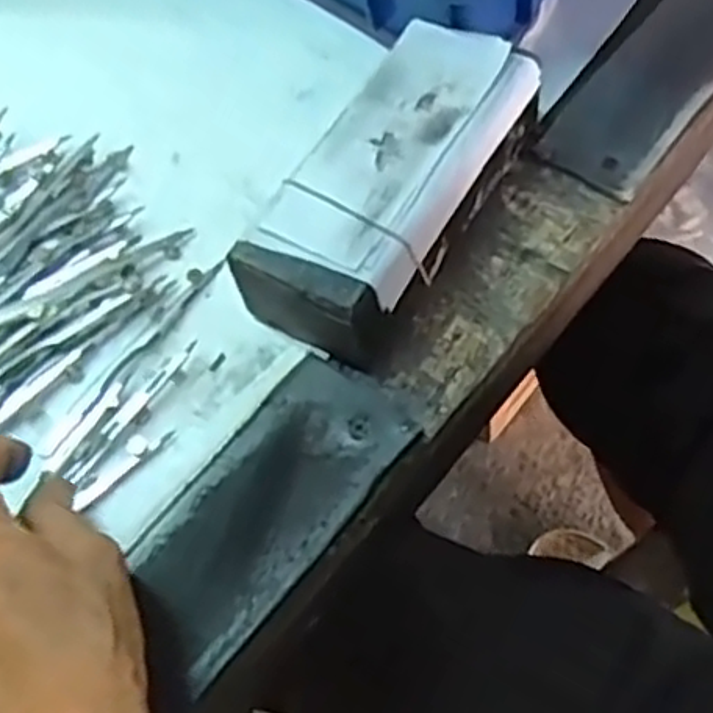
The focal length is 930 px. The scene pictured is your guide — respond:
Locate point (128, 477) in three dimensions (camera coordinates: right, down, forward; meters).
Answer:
(-0.086, 0.046, 0.364)

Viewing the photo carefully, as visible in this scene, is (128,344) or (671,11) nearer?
(128,344)

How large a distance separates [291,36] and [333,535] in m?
0.281

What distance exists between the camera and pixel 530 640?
42.9cm

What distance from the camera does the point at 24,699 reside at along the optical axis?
258 mm

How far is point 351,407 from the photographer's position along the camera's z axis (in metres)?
0.360

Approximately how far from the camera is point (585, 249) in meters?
0.400

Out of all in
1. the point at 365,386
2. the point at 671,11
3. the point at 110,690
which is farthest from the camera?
the point at 671,11

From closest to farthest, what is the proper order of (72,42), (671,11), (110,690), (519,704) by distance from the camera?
(110,690) < (519,704) < (671,11) < (72,42)

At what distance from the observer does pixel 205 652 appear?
1.034 ft

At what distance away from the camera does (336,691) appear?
1.430 ft

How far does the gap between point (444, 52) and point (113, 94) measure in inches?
7.01

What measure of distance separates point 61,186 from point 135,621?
22.7cm

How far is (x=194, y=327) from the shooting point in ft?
1.306

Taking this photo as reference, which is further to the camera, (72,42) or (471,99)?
(72,42)

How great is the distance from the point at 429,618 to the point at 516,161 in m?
0.216

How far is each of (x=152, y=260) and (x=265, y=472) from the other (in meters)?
0.122

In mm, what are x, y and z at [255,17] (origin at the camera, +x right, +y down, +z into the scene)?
(-54, -181, 504)

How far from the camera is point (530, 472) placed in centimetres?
105.2

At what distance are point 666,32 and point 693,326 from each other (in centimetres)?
17.5

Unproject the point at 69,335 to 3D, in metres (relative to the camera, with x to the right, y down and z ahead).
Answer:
(-0.118, -0.009, 0.394)

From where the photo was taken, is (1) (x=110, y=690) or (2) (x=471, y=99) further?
(2) (x=471, y=99)

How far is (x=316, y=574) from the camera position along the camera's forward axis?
33.3 cm
